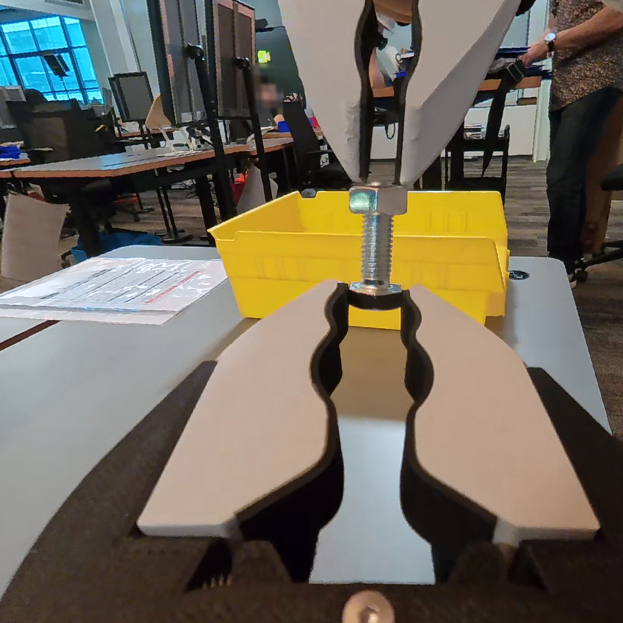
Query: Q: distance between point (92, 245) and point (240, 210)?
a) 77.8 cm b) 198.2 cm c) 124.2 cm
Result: c
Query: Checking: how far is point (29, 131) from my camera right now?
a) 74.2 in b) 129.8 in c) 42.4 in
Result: b
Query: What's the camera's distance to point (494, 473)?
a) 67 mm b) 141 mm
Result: a
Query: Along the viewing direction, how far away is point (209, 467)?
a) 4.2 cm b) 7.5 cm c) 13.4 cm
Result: b
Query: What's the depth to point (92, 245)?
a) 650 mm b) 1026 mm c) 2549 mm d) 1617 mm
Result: c
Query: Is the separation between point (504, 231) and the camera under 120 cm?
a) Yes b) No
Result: a
